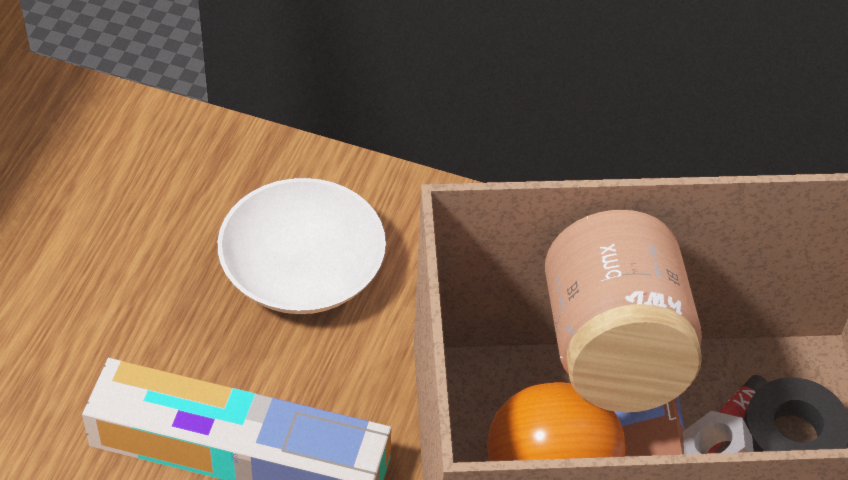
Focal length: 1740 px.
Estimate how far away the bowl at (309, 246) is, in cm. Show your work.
Real size: about 11.4 cm
Edges: (218, 246), (384, 246)
Size in pixels = 384 - 218 = 166 px
Depth = focal length * real size / size in pixels = 1740 * 11.4 / 166 = 119.5 cm
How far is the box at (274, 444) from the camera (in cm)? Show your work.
Real size: about 19.3 cm
Edges: (89, 399), (385, 472)
Size in pixels = sqrt((385 - 89)^2 + (472 - 399)^2) = 305 px
Depth = focal length * real size / size in pixels = 1740 * 19.3 / 305 = 110.1 cm
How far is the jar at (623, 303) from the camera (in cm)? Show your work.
Real size: about 12.1 cm
Edges: (607, 211), (642, 410)
Size in pixels = sqrt((642 - 607)^2 + (410 - 211)^2) = 202 px
Depth = focal length * real size / size in pixels = 1740 * 12.1 / 202 = 104.2 cm
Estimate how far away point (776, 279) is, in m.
1.139
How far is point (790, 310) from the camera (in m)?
1.168
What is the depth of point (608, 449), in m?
1.025
